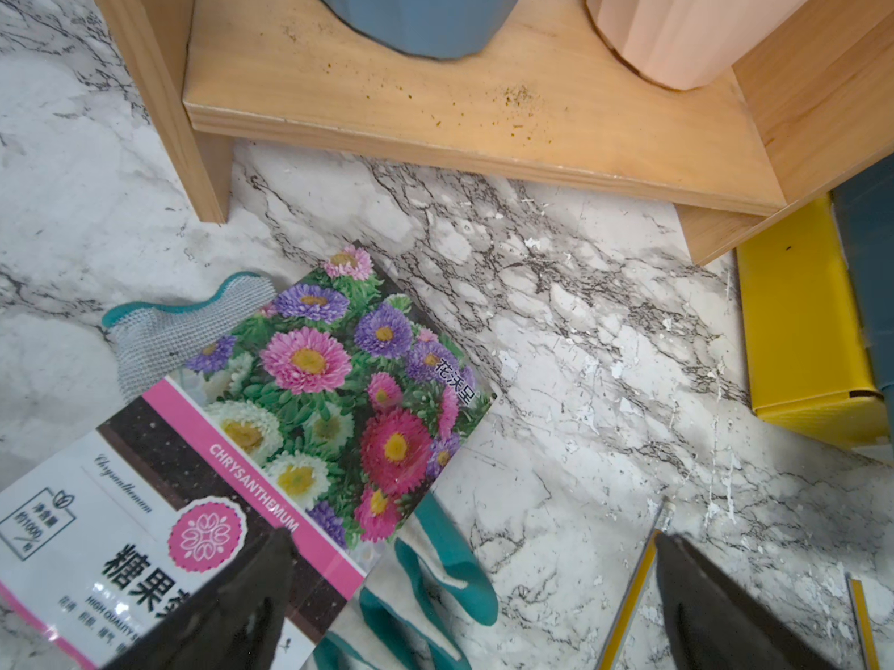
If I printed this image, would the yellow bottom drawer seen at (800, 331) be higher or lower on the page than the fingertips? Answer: higher
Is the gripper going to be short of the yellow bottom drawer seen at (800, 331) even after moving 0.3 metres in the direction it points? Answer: no
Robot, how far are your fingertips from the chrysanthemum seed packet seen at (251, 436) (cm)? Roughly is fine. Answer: 11 centimetres
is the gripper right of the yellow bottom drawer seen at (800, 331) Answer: no
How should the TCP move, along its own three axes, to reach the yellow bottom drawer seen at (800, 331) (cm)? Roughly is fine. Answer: right by 23 centimetres, down by 3 centimetres and forward by 18 centimetres
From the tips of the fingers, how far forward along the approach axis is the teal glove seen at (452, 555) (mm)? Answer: 52 millimetres
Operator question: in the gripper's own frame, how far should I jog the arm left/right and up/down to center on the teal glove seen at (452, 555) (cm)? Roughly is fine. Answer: left by 1 centimetre and down by 8 centimetres
